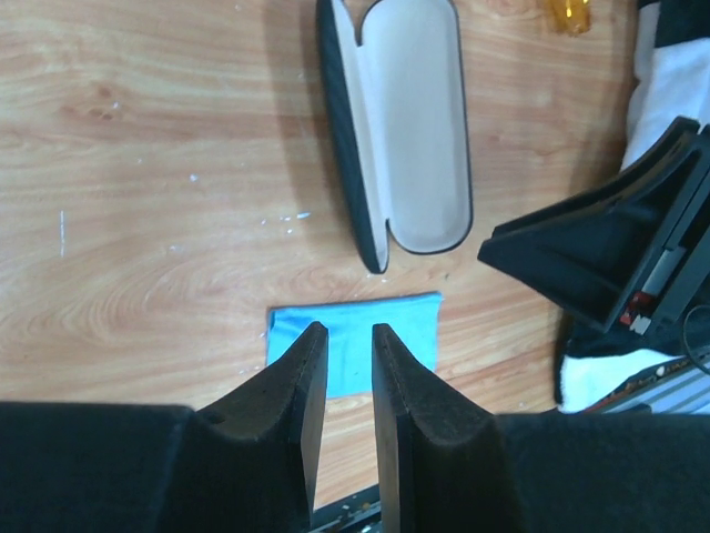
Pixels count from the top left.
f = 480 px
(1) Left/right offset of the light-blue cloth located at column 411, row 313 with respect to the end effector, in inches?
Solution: right 1.7 in
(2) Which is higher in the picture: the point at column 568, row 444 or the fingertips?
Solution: the fingertips
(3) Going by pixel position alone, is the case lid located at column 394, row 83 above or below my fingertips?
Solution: above
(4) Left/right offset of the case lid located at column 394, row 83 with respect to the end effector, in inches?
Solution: right 0.9 in
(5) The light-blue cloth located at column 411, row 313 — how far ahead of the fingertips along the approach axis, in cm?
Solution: 12.5 cm
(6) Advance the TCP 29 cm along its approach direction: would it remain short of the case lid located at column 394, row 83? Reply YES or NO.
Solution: NO
